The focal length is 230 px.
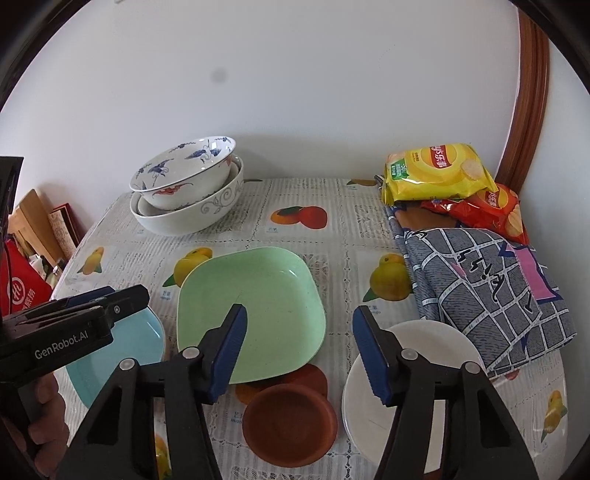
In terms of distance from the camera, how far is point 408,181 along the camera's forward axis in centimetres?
29.5

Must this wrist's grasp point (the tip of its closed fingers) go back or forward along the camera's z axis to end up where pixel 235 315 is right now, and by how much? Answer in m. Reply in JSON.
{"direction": "back", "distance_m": 0.031}

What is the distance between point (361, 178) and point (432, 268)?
0.915 ft

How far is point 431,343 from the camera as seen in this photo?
6.08 inches

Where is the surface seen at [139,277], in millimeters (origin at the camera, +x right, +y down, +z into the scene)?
(-230, 37, 265)

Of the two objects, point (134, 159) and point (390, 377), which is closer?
point (390, 377)

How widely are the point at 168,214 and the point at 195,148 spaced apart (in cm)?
18.6

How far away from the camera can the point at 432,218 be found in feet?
1.044

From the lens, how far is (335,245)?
0.291 m

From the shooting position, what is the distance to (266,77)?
30.1 centimetres

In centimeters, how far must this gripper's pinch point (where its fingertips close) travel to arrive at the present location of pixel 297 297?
11.7

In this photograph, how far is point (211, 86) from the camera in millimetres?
305

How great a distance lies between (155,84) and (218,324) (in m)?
0.450

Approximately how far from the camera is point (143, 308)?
5.40 inches

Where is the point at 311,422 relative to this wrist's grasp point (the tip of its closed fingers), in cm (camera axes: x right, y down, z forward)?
(0.8, 10.0, 1.6)

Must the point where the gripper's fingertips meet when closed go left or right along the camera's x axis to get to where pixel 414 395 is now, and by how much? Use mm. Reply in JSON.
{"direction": "right", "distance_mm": 34}

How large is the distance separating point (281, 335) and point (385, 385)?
0.164 metres

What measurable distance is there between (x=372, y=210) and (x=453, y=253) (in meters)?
0.155

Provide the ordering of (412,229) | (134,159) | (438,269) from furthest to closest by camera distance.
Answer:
(134,159), (412,229), (438,269)

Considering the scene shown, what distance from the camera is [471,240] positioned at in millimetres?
229

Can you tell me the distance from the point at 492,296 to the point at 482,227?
0.137 m

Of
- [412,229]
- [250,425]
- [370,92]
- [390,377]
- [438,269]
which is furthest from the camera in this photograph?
[370,92]

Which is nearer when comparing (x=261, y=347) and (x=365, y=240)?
(x=261, y=347)

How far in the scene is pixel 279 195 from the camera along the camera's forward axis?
383mm

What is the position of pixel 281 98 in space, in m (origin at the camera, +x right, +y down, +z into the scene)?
(-0.032, -0.266, 0.329)

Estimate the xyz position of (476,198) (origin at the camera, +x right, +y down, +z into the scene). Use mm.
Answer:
(285, -86, 277)

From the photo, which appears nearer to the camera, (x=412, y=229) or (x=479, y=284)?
(x=479, y=284)
